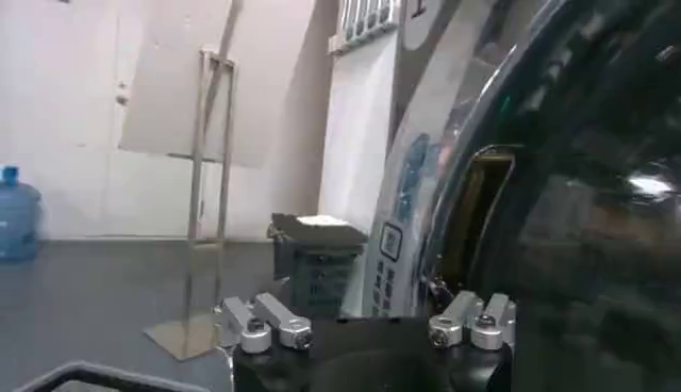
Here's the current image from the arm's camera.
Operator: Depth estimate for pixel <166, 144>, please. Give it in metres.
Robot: approx. 1.186 m
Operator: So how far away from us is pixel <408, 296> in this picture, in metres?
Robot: approx. 0.199 m
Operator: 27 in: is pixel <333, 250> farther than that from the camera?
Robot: yes
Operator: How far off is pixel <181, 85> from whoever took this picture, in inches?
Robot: approx. 45.7 in
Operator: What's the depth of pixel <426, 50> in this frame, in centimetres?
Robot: approx. 24.9 cm
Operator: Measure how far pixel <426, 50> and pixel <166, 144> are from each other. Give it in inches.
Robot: approx. 45.4 in
